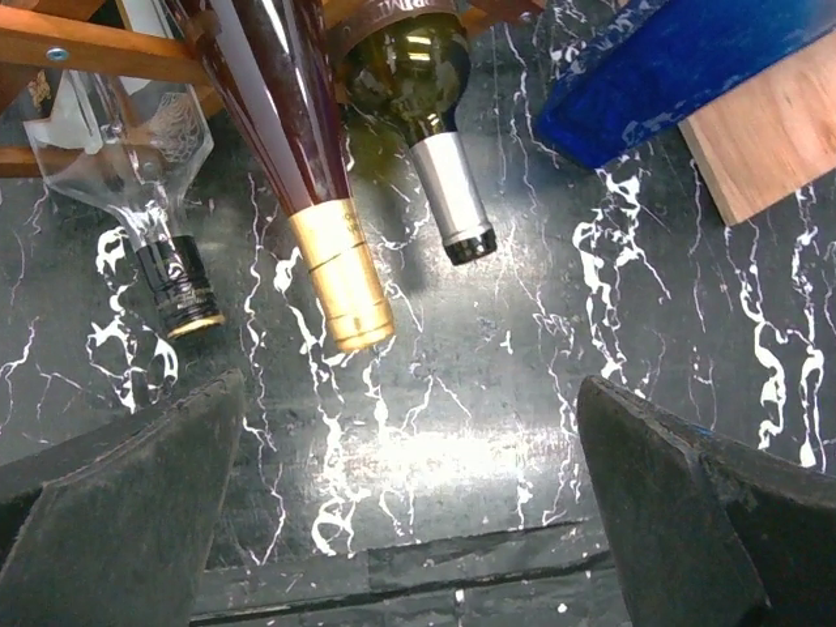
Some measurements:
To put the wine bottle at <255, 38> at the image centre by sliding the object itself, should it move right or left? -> right
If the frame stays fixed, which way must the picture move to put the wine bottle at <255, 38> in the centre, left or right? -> right
